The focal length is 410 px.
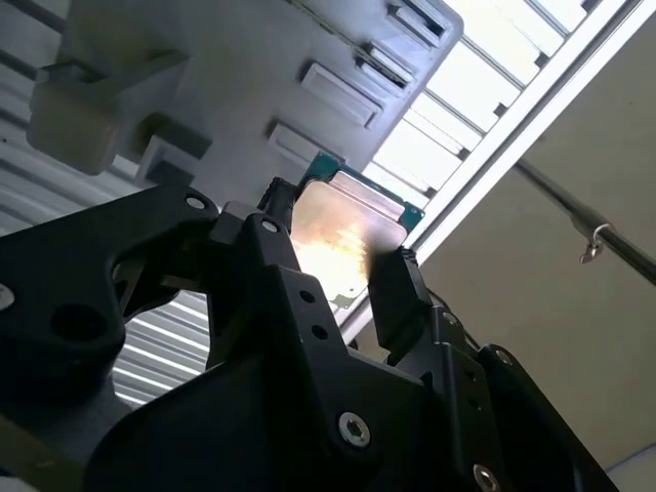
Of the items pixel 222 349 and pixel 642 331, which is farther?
pixel 642 331

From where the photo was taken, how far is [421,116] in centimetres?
30.0

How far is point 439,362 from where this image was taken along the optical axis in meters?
0.09

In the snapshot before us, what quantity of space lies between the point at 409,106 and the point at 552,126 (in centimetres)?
105.2

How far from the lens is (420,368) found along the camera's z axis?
0.323ft

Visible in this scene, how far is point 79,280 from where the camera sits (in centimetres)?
6.8

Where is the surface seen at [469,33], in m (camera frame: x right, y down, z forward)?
(0.096, -0.143, 0.271)

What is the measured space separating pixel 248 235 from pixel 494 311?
1.52m

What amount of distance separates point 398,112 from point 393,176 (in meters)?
0.05

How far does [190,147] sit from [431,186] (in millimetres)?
187

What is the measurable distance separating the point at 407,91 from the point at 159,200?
0.21m

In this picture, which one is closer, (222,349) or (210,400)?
(210,400)

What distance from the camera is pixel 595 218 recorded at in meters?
0.46

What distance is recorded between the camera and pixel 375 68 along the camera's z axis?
25.4 cm

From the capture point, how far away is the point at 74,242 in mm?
74

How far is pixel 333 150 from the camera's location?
301 mm

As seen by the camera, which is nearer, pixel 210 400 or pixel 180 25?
pixel 210 400

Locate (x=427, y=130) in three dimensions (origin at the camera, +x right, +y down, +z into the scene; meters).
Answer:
(0.076, -0.087, 0.306)

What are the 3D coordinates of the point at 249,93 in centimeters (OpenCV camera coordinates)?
(-5.4, -10.5, 28.0)

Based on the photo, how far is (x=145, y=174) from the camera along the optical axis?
269 millimetres

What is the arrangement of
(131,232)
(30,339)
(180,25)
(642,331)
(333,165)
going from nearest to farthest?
(30,339), (131,232), (333,165), (180,25), (642,331)

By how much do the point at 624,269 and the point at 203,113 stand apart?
61.83 inches

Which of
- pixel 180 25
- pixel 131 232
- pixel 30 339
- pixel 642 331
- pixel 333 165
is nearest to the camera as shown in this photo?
pixel 30 339
